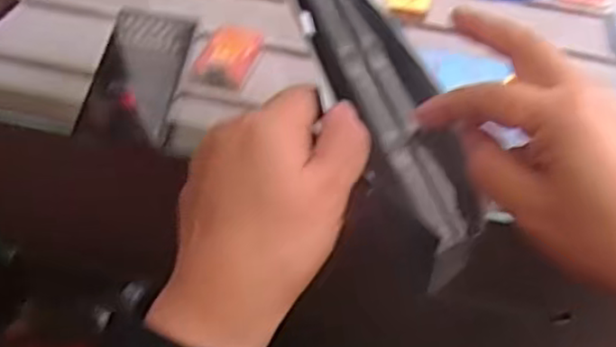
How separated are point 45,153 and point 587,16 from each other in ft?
2.411

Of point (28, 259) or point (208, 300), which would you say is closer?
point (208, 300)

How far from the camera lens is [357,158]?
301 millimetres

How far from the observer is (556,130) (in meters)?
0.263

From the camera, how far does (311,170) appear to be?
0.961ft

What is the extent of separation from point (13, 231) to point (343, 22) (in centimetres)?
70.8

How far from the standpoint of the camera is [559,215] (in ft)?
0.870

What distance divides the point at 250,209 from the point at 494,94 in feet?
0.367

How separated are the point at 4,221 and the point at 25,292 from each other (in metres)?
0.106

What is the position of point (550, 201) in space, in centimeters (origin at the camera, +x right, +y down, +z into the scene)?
(9.7, 1.1, 26.6)

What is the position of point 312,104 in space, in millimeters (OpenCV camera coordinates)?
(3, -33, 324)

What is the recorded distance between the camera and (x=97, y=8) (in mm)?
829

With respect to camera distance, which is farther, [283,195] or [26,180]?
[26,180]

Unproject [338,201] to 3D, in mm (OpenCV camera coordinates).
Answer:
(14, 12, 293)

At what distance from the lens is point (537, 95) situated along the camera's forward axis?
0.269 metres

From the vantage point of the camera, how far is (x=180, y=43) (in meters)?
0.478

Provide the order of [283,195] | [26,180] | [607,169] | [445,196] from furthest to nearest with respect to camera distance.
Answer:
[26,180]
[445,196]
[283,195]
[607,169]

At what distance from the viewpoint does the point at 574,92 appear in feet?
0.865

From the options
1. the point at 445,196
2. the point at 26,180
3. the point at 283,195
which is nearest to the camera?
the point at 283,195

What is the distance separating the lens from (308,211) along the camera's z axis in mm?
286

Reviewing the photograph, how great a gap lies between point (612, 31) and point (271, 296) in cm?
71.6

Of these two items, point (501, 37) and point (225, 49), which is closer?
point (501, 37)
